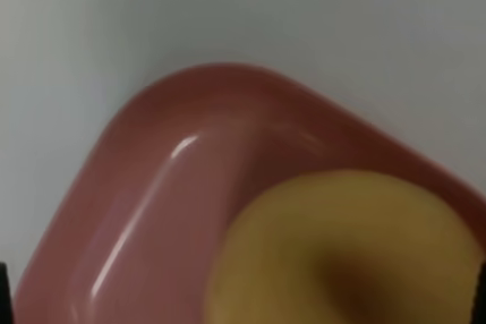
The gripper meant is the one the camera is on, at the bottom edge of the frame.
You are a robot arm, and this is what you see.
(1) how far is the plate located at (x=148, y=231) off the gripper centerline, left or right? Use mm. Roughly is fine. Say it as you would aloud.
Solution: Twenty-five millimetres left.
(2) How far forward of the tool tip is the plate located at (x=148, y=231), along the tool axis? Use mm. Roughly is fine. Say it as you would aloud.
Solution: Ninety-six millimetres.
